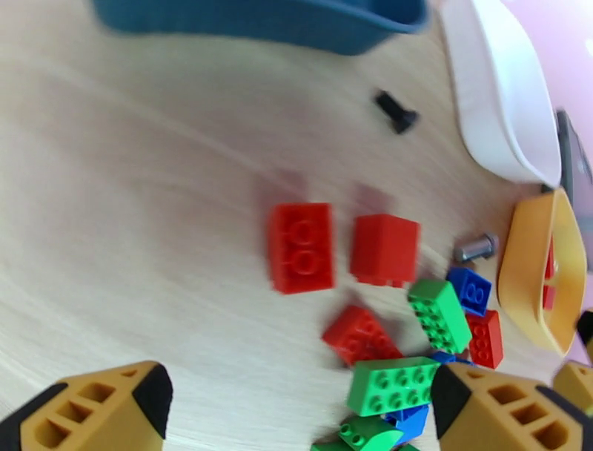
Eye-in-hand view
In tool terms, how much left/right and up/down until the tool tip points at the screw @ [402, 118] (cm)? That's 7.4 cm to the right and 6.2 cm up.
do i go right to grab the red lego @ [384, 257]? (yes/no) Yes
The white tray @ [507, 122] right of the gripper? (yes/no) Yes
lateral offset of the yellow tray @ [542, 216] from the gripper fingers (cm)? Looks like 25.1 cm to the right.
How much more must the gripper move forward for its fingers to be level with the white tray @ [507, 122] (cm)? 15.4 cm more.
